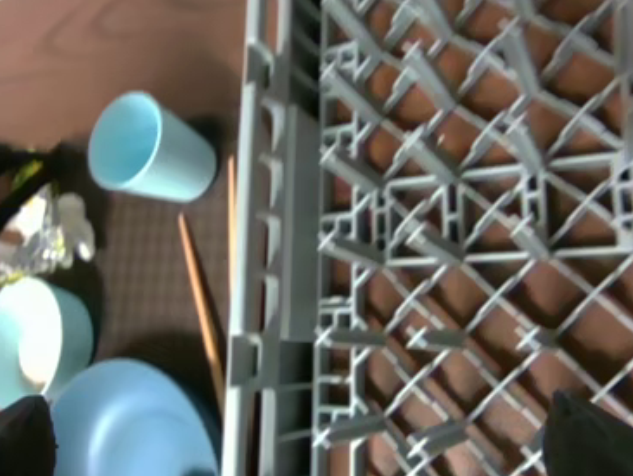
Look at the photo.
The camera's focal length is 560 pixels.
Prompt: Tell me how much farther the gripper must advance to line up with the plate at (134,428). [m] Round it. Leave out the unit.
Response: 0.29

Prompt: If the gripper were to line up with the plate, would it shift left or right?
Response: left

